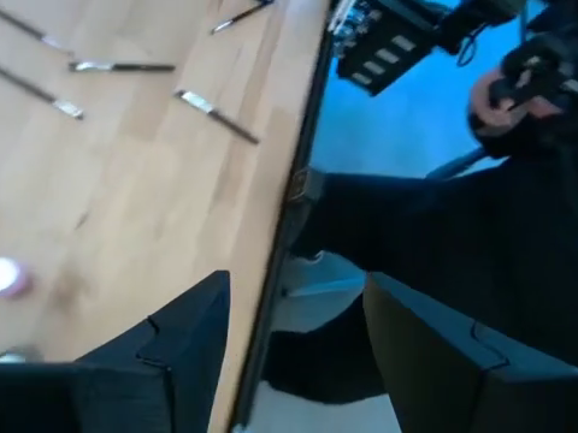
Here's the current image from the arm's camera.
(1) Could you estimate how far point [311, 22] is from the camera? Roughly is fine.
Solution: 67 centimetres
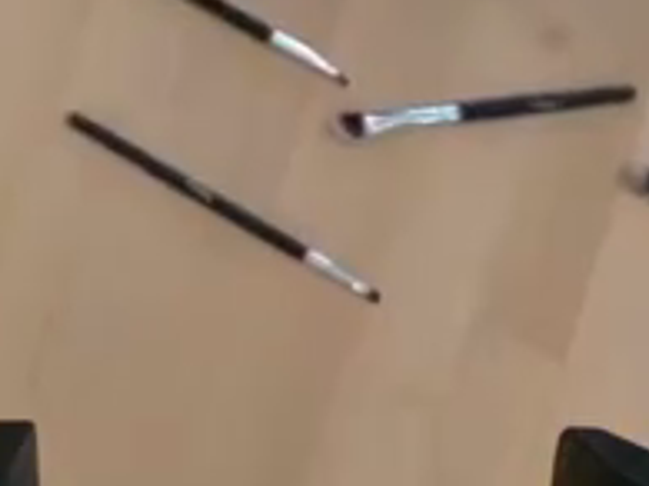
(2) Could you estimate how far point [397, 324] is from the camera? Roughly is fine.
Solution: 44 centimetres
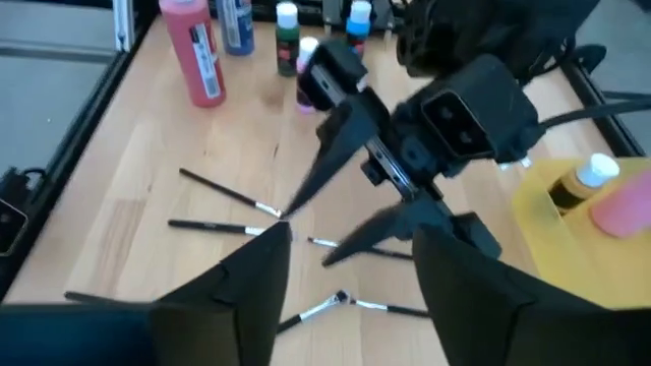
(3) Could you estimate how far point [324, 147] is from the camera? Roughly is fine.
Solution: 23 centimetres
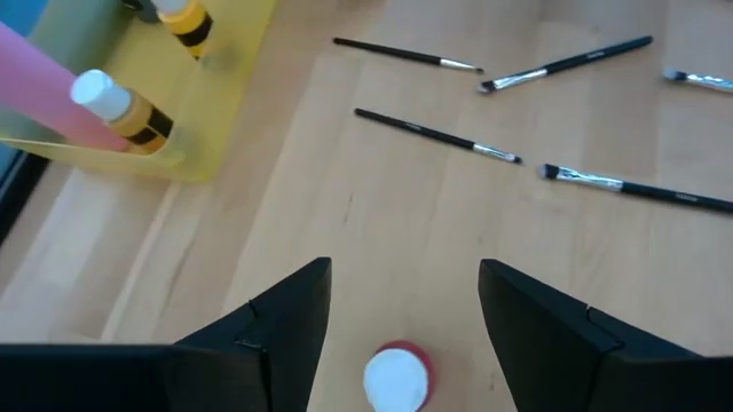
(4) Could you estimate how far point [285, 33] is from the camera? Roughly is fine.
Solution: 36 centimetres
